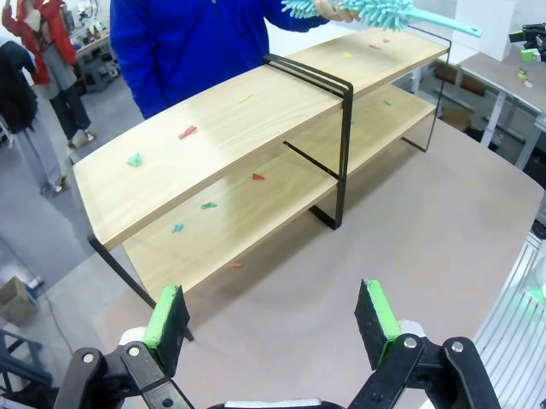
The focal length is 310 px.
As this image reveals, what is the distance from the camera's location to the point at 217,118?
1.460ft

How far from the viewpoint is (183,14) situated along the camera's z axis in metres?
0.60

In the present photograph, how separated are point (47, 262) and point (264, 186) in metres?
1.97

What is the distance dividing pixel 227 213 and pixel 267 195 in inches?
3.25

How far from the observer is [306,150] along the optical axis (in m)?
0.65

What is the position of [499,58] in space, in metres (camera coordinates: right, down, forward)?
(1.502, -0.999, 1.477)

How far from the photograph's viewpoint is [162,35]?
627mm

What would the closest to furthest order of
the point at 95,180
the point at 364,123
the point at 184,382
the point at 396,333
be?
the point at 396,333, the point at 95,180, the point at 184,382, the point at 364,123

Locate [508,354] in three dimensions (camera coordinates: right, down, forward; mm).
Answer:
(612, 379, 568)

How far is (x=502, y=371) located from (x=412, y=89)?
1906 mm

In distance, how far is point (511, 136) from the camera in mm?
2020

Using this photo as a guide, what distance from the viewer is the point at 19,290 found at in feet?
4.52

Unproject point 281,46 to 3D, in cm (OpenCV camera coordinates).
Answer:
(4.7, -83.6, 144.2)

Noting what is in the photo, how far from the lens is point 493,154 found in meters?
0.82

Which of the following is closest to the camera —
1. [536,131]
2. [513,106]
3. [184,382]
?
[184,382]

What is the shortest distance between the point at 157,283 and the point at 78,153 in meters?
2.58

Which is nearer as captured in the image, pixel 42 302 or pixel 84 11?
pixel 42 302

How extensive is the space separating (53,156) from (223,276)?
2184 millimetres

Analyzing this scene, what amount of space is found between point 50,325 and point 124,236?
1.72 meters

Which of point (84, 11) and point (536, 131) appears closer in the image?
point (536, 131)

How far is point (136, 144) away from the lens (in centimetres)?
43.0

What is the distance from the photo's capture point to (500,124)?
210.8 centimetres

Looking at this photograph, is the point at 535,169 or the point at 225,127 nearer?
the point at 225,127
